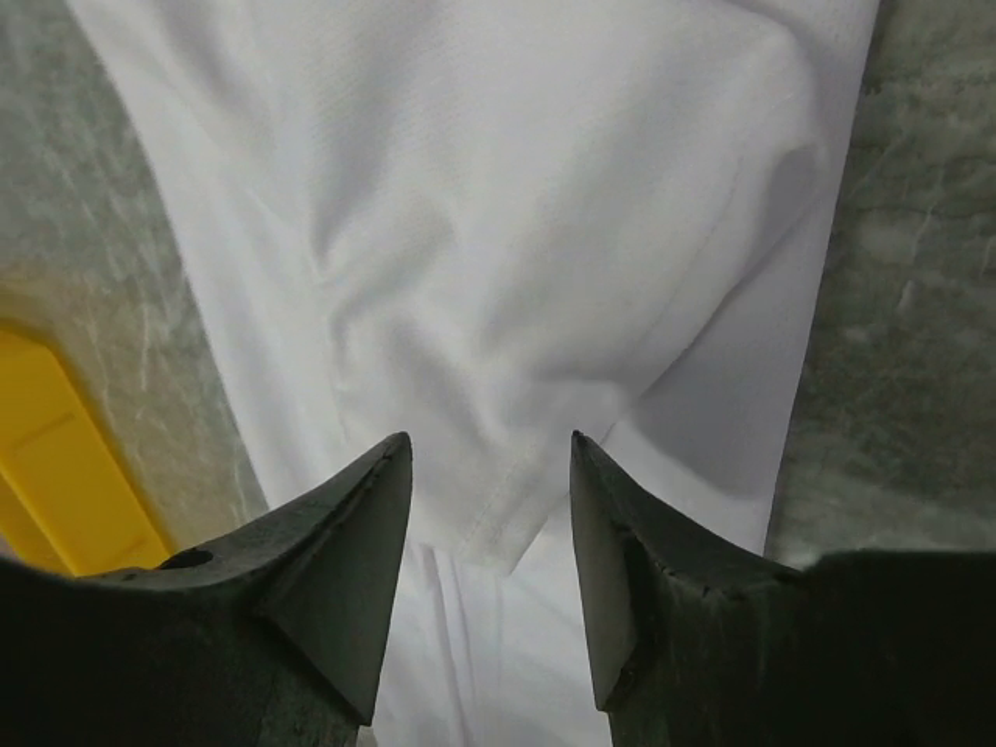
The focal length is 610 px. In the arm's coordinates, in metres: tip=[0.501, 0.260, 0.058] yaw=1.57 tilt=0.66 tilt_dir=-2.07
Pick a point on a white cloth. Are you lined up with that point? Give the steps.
White cloth: pixel (478, 226)
Spot straight below the gripper: (545, 395)
Gap right in the image ~ -0.022 m
Gap up in the image ~ 0.043 m
Image right, in the arm's axes = (cos(yaw), sin(yaw)) = (cos(1.57), sin(1.57)) = (0.001, 1.000)
Image up, in the arm's axes = (-sin(yaw), cos(yaw)) = (-1.000, 0.001)
Move = gap right * image right + gap up * image up = -0.022 * (0.001, 1.000) + 0.043 * (-1.000, 0.001) = (-0.043, -0.022) m
New position = tip + move = (0.501, 0.260) + (-0.043, -0.022) = (0.458, 0.238) m
Length of the move = sqrt((-0.043)**2 + (-0.022)**2) = 0.048 m
Lined up (within 0.02 m)? 0.048 >= 0.02, so no
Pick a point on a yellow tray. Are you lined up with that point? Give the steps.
Yellow tray: pixel (73, 517)
Spot straight below the gripper: (545, 395)
Gap right in the image ~ -0.365 m
Gap up in the image ~ -0.229 m
Image right, in the arm's axes = (cos(yaw), sin(yaw)) = (cos(1.57), sin(1.57)) = (0.001, 1.000)
Image up, in the arm's axes = (-sin(yaw), cos(yaw)) = (-1.000, 0.001)
Move = gap right * image right + gap up * image up = -0.365 * (0.001, 1.000) + (-0.229) * (-1.000, 0.001) = (0.229, -0.365) m
New position = tip + move = (0.501, 0.260) + (0.229, -0.365) = (0.730, -0.105) m
Length of the move = sqrt(0.229**2 + (-0.365)**2) = 0.431 m
Lined up (within 0.02 m)? 0.431 >= 0.02, so no
